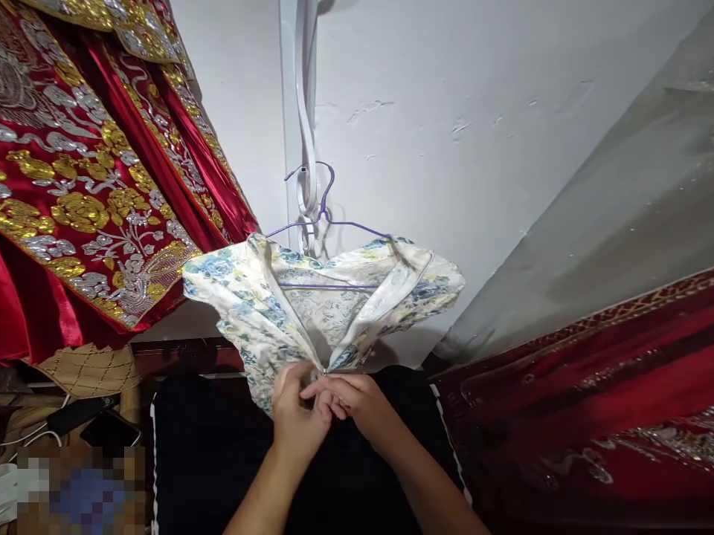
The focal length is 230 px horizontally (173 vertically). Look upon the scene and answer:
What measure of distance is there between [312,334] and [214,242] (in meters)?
0.282

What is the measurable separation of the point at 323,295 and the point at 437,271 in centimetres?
16.4

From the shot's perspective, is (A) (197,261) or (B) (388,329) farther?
(B) (388,329)

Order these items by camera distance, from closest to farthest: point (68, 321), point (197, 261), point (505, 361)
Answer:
point (68, 321)
point (197, 261)
point (505, 361)

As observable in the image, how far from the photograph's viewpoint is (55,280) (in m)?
0.138

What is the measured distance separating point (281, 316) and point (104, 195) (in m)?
0.284

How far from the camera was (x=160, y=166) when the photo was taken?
0.242 m

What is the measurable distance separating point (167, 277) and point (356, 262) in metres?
0.285

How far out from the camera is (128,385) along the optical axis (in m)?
0.349

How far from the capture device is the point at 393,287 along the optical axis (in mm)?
352

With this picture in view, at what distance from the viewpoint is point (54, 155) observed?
112 millimetres

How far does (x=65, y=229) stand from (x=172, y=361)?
1.254m

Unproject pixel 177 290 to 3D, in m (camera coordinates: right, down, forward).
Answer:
(-0.277, 0.051, 0.303)

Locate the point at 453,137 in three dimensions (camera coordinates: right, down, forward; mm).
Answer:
(128, -252, 412)

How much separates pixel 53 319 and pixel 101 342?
13.0cm

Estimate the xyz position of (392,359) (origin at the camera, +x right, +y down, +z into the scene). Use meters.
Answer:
(0.113, 0.454, 1.000)

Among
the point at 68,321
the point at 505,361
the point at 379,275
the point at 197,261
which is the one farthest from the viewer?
the point at 505,361

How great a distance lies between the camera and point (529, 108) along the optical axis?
416 millimetres

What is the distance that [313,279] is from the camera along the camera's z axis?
1.216 feet

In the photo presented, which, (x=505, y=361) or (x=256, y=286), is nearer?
(x=256, y=286)

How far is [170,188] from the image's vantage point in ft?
0.868

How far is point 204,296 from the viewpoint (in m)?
0.300
